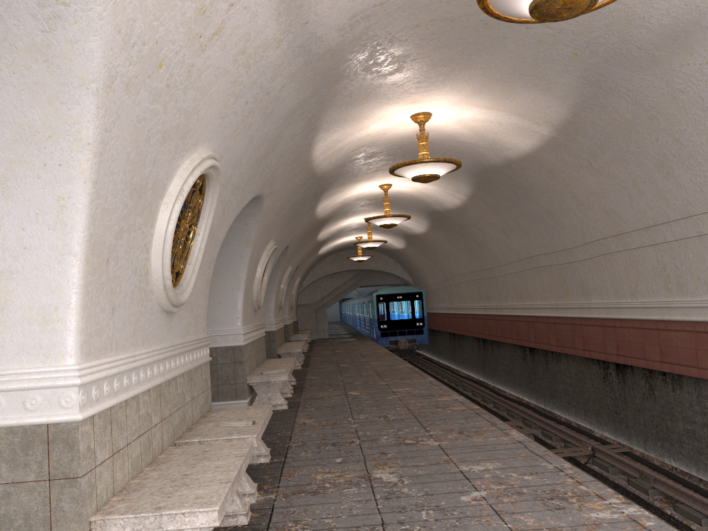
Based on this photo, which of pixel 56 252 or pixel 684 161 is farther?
pixel 684 161

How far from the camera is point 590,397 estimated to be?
34.8ft

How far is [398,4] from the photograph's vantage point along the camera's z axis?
508cm

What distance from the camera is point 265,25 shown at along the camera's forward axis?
4005 millimetres

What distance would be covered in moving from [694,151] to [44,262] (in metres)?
6.16

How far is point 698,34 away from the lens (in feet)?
16.7

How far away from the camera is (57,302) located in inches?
114

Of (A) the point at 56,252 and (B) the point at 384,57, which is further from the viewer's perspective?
(B) the point at 384,57

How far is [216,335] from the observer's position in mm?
8820

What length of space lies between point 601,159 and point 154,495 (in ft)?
22.2

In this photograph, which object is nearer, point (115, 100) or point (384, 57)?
point (115, 100)

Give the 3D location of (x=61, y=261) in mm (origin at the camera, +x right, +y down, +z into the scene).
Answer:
(-1377, -18, 2883)

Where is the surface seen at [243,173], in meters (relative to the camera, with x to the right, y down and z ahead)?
(-1.08, -0.90, 6.02)

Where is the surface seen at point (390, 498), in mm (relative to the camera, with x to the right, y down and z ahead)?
(266, 1705, 4492)

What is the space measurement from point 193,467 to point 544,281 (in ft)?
31.2

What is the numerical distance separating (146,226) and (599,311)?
26.2ft

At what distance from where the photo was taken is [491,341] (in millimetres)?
16650

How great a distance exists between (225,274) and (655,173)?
5733mm

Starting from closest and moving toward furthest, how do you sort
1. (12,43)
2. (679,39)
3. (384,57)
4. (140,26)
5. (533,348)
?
(12,43) < (140,26) < (679,39) < (384,57) < (533,348)

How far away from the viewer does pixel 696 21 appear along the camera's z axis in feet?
16.3

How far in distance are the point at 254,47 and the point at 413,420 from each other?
4863 mm

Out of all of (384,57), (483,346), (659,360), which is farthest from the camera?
(483,346)

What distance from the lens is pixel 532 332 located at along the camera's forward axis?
1305cm
